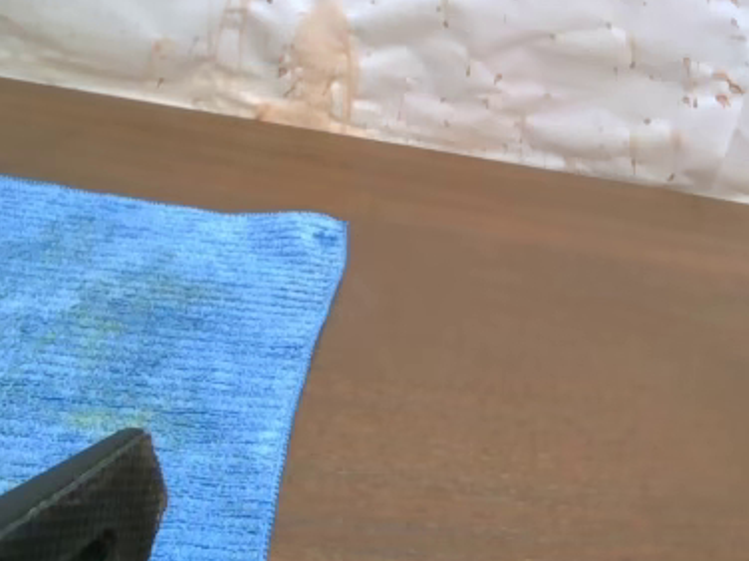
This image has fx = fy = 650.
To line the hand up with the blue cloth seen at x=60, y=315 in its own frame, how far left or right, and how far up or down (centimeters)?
Shift 22.4cm to the left and 11.9cm down.
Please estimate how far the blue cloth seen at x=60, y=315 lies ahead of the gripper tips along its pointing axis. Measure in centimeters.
20.1cm ahead.
